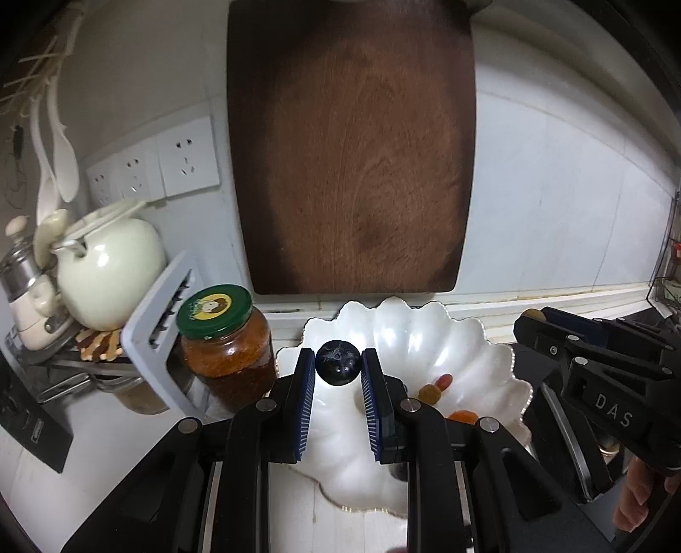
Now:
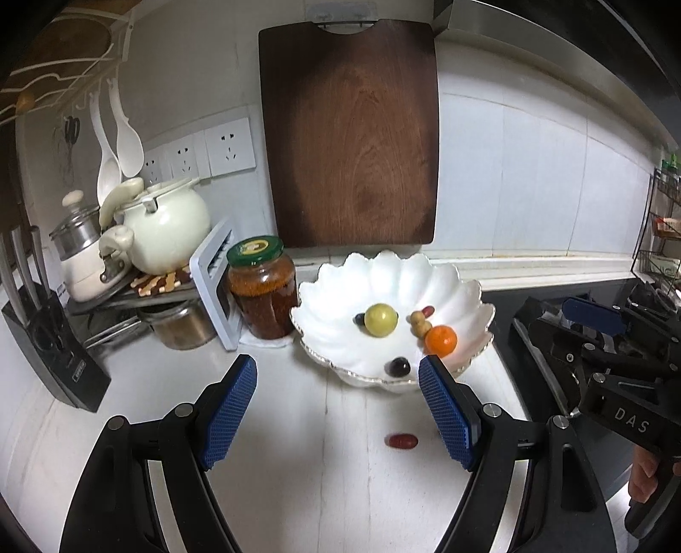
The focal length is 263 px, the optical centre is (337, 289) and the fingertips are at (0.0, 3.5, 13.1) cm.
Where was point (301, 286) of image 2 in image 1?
[280, 354]
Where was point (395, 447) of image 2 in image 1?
out of view
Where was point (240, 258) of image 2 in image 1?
[191, 326]
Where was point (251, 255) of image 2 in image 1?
[207, 321]
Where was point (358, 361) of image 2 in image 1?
[353, 458]
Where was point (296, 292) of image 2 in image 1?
[272, 361]
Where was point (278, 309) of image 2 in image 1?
[250, 388]
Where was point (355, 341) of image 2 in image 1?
[349, 425]
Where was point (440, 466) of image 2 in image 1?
out of view
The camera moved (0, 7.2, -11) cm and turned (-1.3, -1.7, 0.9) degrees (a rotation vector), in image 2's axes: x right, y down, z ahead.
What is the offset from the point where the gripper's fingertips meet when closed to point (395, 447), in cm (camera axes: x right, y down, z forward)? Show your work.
In image 1: out of view, so can't triangulate
Estimated depth ≈ 24.3 cm
Right of the camera ≈ 6.3 cm
Down from the camera ≈ 17.3 cm
From the fingertips = (right, down, depth) − fingertips = (6.3, 17.3, 24.3) − (0.0, 3.5, 13.1) = (6.3, 13.8, 11.2) cm
Would closing now pinch that exact spot? no
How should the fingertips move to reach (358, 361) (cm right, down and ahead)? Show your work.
In image 1: (353, 458)
Lens distortion: too large to triangulate
Estimated depth ≈ 34.7 cm
Right of the camera ≈ 2.9 cm
Down from the camera ≈ 9.9 cm
From the fingertips = (right, down, depth) − fingertips = (2.9, 9.9, 34.7) − (0.0, 3.5, 13.1) = (2.9, 6.4, 21.6) cm
Would closing now pinch that exact spot? no
